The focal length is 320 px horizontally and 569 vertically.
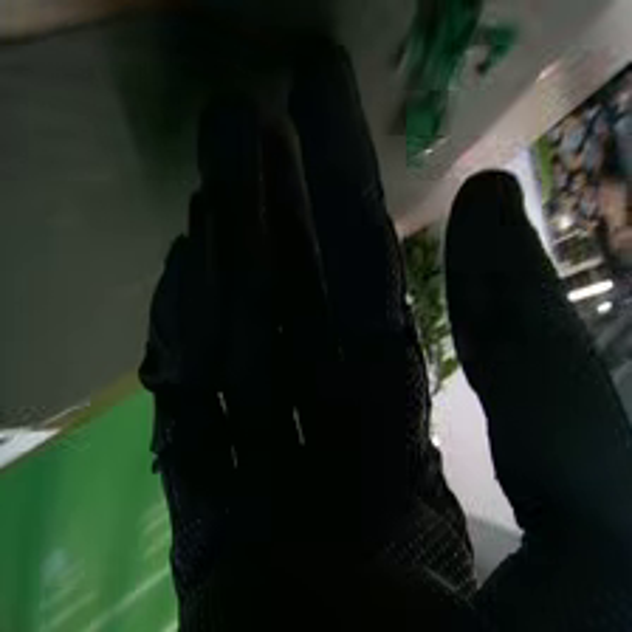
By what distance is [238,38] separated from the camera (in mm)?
100

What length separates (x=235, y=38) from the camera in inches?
3.90

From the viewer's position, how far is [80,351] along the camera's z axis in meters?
0.218

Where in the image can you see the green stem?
[441, 71]
